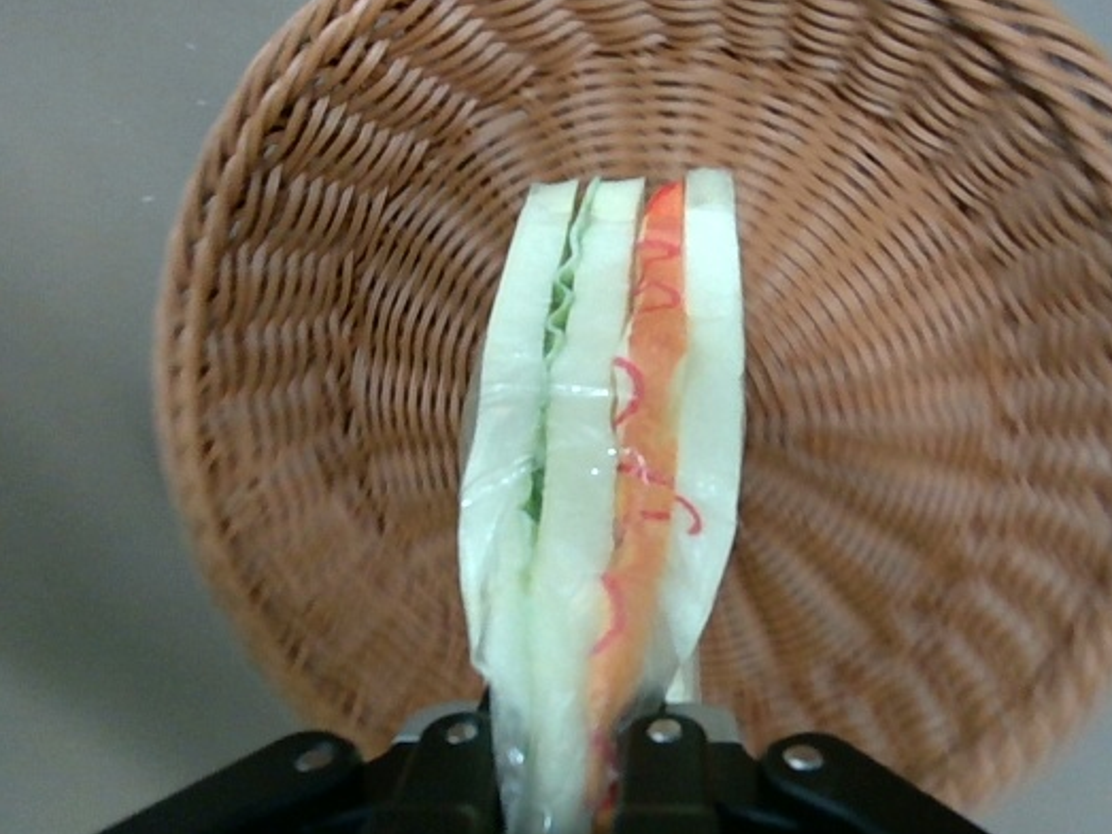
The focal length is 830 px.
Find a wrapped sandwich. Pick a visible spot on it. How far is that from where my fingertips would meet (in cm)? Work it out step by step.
Where the fingertips would meet: pixel (588, 667), depth ≈ 16.3 cm
Wrapped sandwich: pixel (602, 520), depth ≈ 13.9 cm
Forward = object depth - fingertip depth = 13.9 - 16.3 = -2.4 cm
Right of the fingertips ≈ 0.4 cm
Down from the fingertips ≈ -3.3 cm
Distance = sqrt(forward^2 + right^2 + down^2) = sqrt((-2.4)^2 + 0.4^2 + (-3.3)^2) = 4.1 cm
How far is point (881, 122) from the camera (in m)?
0.24
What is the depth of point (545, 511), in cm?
14.0
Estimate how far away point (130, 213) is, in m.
0.28
